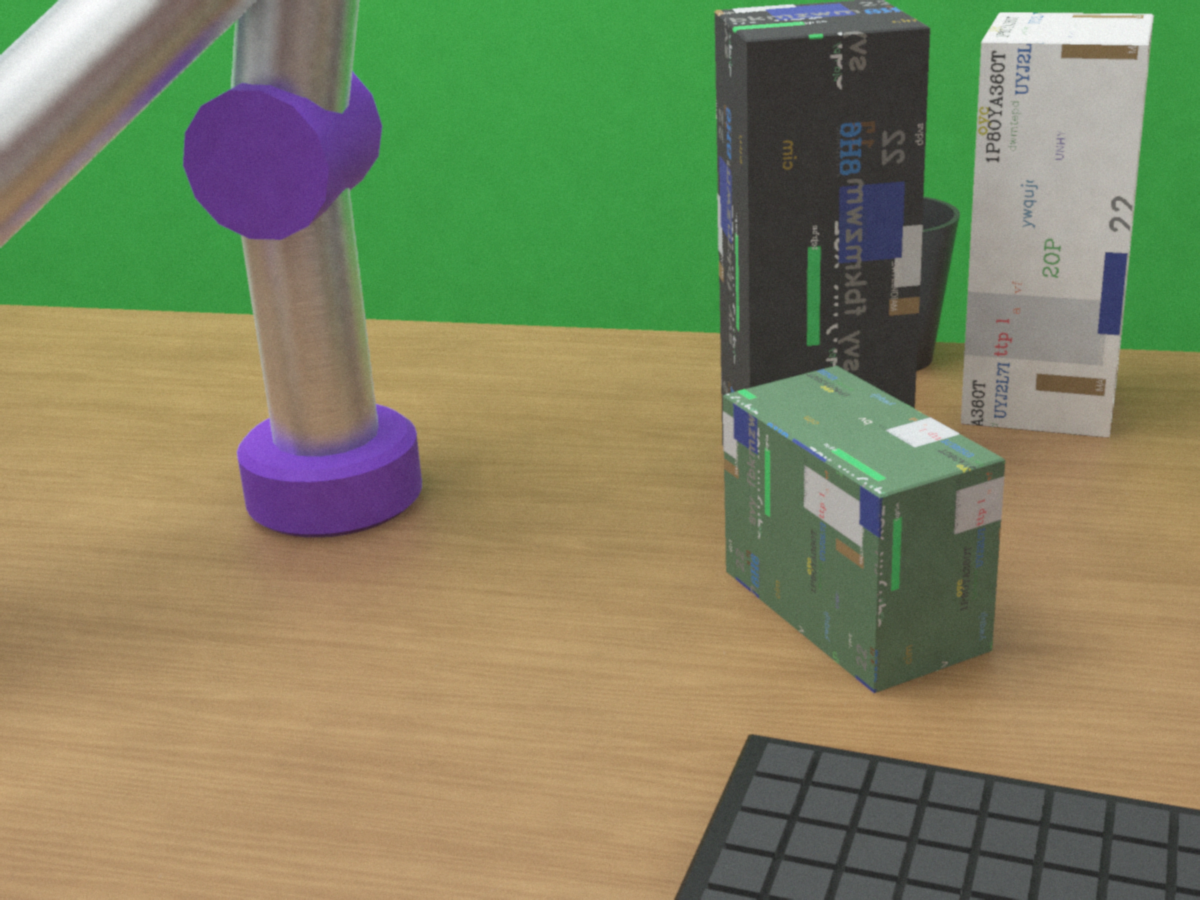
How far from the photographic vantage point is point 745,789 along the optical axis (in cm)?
51.6

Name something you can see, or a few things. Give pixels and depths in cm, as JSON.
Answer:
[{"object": "box", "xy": [820, 191], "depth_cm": 66.1}]

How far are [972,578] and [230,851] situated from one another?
28.5 cm

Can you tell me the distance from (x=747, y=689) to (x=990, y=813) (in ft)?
0.40

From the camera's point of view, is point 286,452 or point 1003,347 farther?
point 1003,347

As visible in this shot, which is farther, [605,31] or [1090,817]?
[605,31]

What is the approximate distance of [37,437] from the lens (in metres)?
0.84

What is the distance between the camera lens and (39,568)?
2.320ft

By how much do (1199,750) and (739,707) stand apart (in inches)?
6.39

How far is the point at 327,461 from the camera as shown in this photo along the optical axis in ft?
2.34

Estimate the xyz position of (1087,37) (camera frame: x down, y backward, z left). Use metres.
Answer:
(-0.187, -0.707, -0.221)

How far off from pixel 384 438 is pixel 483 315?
22.62 inches

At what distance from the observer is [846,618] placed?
590 mm

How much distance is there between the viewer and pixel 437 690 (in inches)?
23.73

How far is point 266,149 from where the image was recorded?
2.116ft

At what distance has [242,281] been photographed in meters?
1.34

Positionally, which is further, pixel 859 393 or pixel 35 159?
pixel 859 393

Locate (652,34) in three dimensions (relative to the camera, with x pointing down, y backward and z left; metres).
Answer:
(-0.310, -1.163, -0.039)
